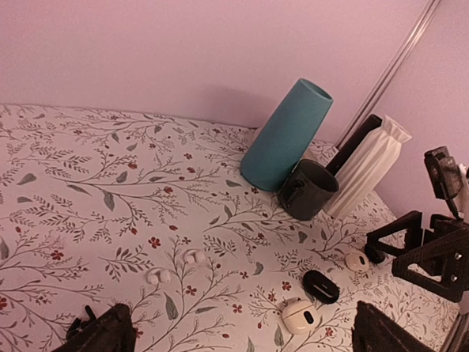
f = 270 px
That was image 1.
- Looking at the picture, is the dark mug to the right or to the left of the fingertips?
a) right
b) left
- a
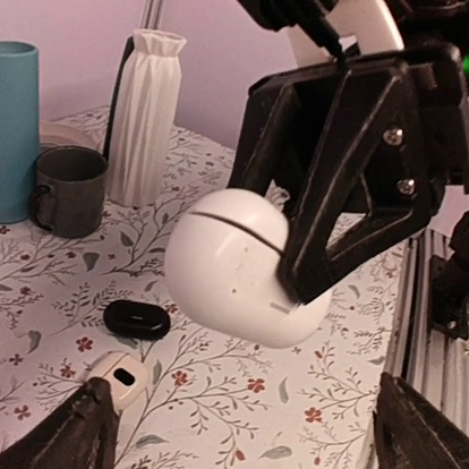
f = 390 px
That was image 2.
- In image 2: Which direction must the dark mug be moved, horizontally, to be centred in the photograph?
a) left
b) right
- b
